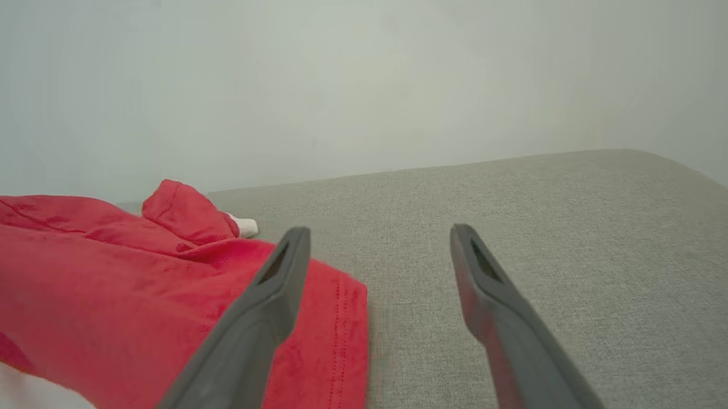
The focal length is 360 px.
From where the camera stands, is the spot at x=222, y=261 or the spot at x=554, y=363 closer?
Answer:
the spot at x=554, y=363
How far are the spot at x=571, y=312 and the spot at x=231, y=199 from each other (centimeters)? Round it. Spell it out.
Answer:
thirty-nine centimetres
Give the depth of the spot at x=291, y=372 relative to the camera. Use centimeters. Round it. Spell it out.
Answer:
eighteen centimetres
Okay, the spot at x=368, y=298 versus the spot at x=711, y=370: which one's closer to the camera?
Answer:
the spot at x=711, y=370
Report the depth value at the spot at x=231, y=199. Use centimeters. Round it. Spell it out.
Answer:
forty-six centimetres
